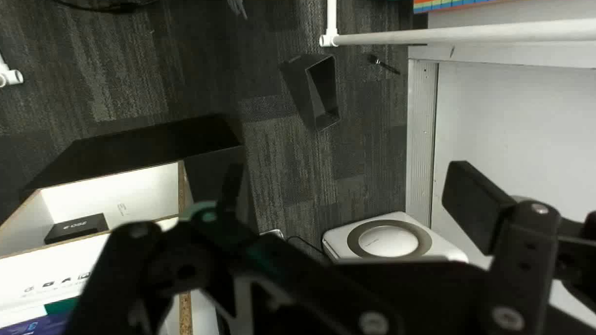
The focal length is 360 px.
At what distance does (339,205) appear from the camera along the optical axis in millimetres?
1939

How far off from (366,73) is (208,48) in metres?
0.763

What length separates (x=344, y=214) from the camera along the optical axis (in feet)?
6.439

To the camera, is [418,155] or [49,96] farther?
[418,155]

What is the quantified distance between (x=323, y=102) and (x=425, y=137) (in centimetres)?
65.7

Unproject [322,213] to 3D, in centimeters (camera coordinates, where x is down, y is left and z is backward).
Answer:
(24.7, -12.9, -192.2)

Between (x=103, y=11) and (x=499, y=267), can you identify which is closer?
(x=499, y=267)

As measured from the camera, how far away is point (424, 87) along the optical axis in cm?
187.9

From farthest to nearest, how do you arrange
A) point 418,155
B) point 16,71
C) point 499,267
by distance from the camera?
point 418,155
point 16,71
point 499,267

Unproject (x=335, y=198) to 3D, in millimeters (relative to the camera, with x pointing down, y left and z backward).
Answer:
(168, -200, -1921)

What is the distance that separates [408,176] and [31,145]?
1835mm

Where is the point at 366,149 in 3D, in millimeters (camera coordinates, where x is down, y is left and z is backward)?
(-95, -359, -1896)

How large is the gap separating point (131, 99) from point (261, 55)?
58.1 centimetres

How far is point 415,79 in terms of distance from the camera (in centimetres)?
189.9

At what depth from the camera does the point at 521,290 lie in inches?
3.03

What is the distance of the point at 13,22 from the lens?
131.4cm

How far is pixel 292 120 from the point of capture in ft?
5.671

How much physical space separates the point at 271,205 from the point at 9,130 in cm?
113.7

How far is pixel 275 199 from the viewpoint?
1.818 meters

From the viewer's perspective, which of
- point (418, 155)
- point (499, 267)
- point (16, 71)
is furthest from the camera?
point (418, 155)

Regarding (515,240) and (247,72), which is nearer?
(515,240)

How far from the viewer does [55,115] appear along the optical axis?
1429mm

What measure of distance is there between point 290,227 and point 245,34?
973 mm
